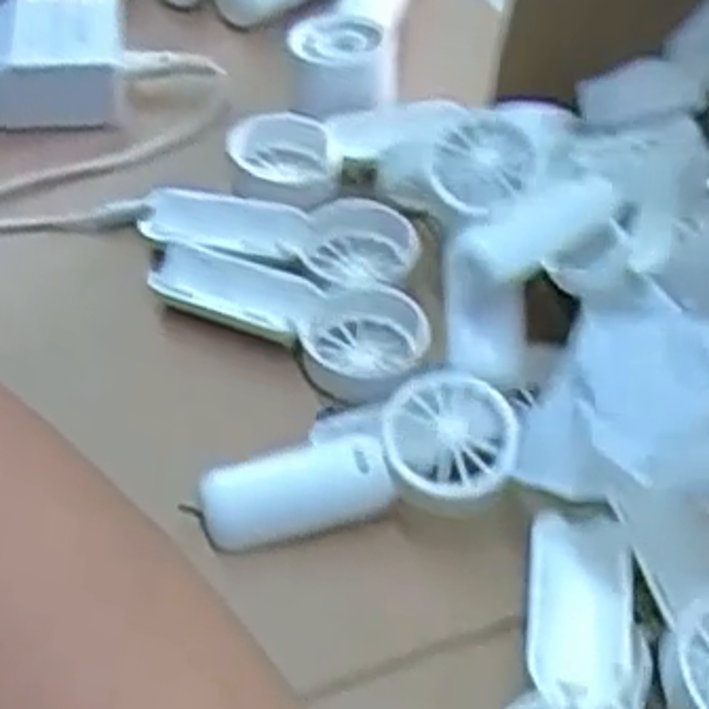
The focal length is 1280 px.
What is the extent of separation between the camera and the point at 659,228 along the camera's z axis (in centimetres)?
46.0

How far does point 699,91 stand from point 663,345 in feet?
0.454

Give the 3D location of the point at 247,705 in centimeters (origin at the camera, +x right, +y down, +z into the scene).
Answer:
(-2.1, 6.8, 24.2)

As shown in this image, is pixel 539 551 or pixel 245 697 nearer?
pixel 245 697

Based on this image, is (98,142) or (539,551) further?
(98,142)

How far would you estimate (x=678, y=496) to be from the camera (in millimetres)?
394

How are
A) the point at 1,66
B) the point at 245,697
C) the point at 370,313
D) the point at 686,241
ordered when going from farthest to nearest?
the point at 1,66
the point at 370,313
the point at 686,241
the point at 245,697

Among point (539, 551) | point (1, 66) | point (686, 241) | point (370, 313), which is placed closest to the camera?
point (539, 551)

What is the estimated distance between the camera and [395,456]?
17.19 inches

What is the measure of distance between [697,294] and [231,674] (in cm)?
24.4

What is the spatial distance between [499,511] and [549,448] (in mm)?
27

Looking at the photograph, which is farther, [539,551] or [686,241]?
[686,241]

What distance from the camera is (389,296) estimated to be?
1.651 feet

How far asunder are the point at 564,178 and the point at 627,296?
5.8 cm

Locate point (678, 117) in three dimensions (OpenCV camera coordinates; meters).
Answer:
(0.122, -0.089, 0.495)

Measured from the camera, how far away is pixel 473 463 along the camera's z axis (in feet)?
1.413

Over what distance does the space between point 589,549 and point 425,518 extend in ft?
0.194

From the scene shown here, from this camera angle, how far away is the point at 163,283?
504 millimetres

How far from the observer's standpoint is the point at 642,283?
0.450m

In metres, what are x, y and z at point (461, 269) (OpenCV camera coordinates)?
(0.039, -0.031, 0.473)

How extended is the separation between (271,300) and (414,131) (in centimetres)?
10.5

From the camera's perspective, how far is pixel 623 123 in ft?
1.644

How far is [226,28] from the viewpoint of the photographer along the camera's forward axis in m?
0.652
